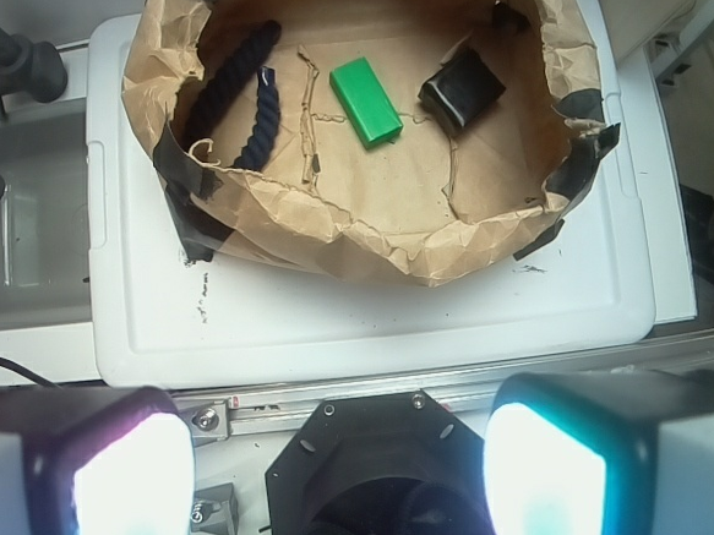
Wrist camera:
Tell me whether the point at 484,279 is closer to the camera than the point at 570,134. no
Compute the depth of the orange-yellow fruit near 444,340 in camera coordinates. The camera can't see the orange-yellow fruit from here.
